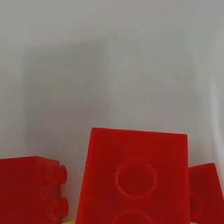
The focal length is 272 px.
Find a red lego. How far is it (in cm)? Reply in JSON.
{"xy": [130, 213], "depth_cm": 7.4}
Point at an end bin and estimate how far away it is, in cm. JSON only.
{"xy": [116, 47], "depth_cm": 15.5}
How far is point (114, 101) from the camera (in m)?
0.15
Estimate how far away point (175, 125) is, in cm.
14.6
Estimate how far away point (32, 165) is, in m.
0.12
